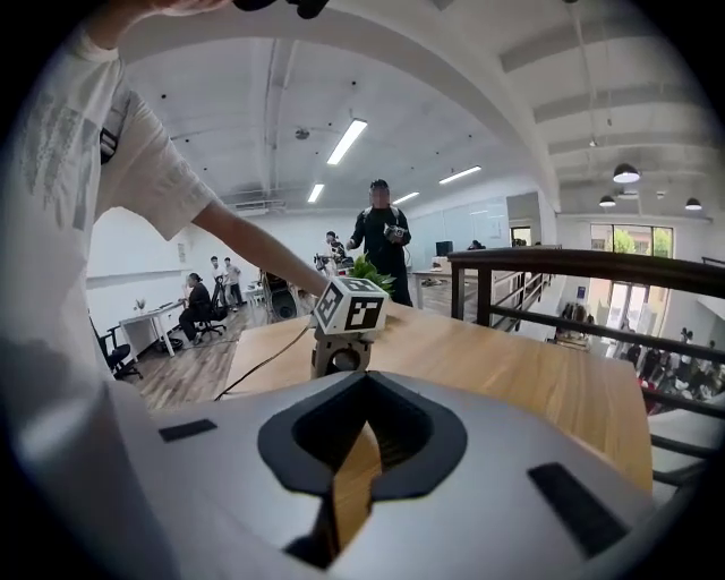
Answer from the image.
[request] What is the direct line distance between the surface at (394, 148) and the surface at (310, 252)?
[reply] Around 166 inches
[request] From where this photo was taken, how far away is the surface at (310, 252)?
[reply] Around 233 inches
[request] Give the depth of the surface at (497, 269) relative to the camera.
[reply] Around 23 inches
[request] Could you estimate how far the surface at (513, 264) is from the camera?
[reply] Around 21 inches
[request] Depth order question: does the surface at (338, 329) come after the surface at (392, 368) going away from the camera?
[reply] No
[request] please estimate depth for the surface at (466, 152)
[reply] Around 143 inches
